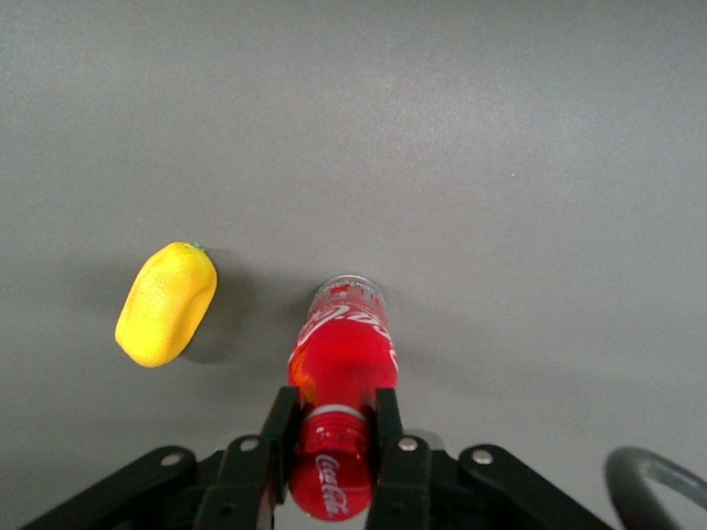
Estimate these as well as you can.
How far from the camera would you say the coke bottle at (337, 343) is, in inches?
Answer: About 6.9 inches.
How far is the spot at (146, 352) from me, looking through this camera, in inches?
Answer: It's about 9.8 inches away.
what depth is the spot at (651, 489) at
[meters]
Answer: Around 0.332 meters.
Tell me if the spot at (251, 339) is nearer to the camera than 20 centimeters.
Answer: No.
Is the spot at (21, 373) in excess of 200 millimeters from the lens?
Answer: Yes.
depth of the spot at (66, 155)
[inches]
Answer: The camera is 10.5 inches from the spot at (66, 155).
